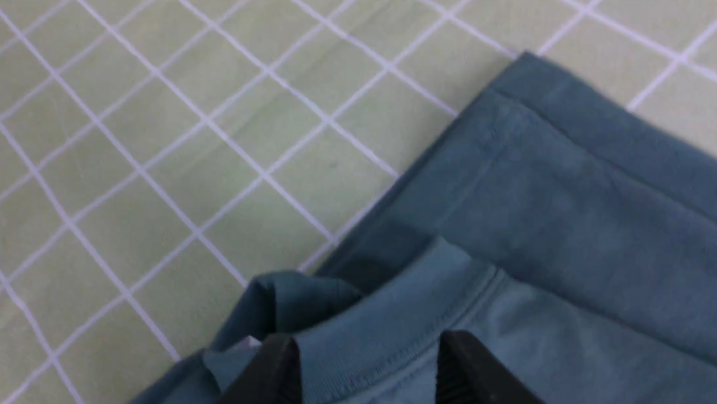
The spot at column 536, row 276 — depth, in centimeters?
21.7
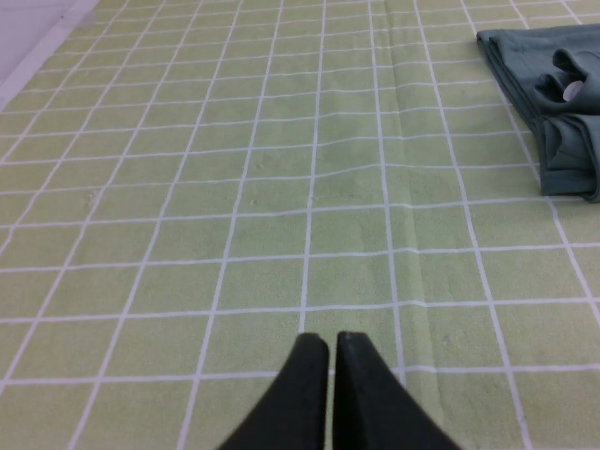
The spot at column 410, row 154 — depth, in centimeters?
38.6
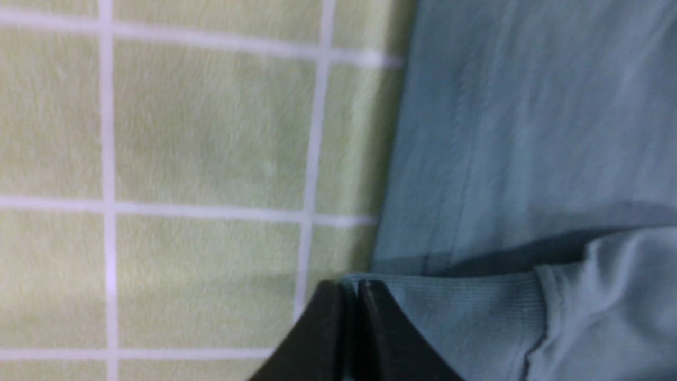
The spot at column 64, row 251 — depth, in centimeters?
11.7
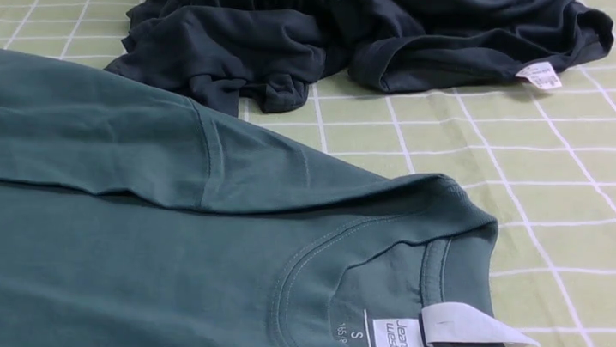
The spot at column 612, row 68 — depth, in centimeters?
59.2
